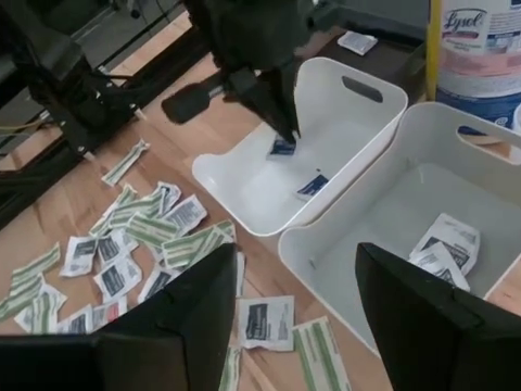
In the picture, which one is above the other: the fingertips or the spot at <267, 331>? the fingertips
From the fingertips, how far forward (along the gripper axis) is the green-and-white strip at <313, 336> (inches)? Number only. 6.0
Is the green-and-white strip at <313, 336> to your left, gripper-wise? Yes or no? no
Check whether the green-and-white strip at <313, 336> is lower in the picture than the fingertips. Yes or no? yes
